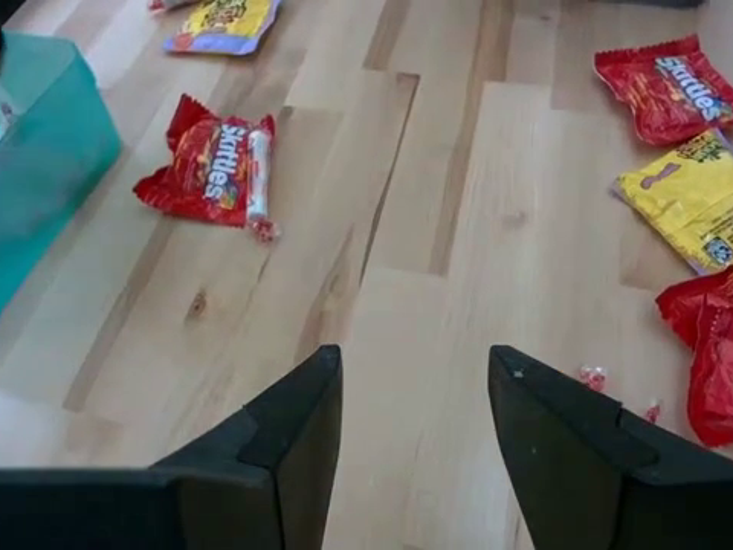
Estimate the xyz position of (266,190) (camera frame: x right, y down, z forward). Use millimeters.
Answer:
(-59, -50, 294)

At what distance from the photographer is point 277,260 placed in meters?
0.277

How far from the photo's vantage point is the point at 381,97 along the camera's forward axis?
1.096ft

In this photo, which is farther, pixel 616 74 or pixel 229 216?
pixel 616 74

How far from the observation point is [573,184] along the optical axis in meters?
0.284

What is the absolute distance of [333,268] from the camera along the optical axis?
0.272m

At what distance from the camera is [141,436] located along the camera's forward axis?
0.236m

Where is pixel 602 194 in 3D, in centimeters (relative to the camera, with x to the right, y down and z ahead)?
(13.4, -4.6, 27.9)

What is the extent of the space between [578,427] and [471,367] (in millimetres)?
172

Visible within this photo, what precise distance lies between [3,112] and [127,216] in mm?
140

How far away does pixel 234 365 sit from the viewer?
24.9 cm

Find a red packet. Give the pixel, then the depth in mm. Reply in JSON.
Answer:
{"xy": [208, 153], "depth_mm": 304}

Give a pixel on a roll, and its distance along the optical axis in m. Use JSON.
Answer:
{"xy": [258, 161], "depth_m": 0.298}

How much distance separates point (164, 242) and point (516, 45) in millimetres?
273

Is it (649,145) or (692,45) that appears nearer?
(649,145)

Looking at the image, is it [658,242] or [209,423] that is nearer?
[209,423]

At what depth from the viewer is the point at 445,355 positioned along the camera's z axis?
241 millimetres

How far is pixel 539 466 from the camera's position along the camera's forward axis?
0.080m

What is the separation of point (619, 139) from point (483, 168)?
8.6cm
